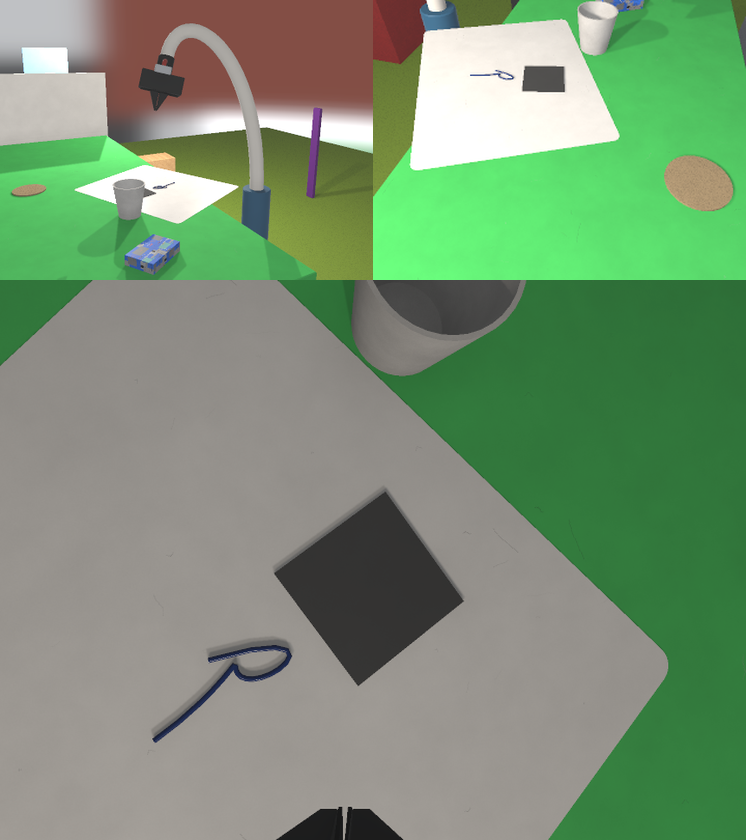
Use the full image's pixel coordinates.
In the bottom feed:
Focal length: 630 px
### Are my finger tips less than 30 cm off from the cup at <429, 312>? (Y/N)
N

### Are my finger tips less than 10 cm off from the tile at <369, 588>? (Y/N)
N

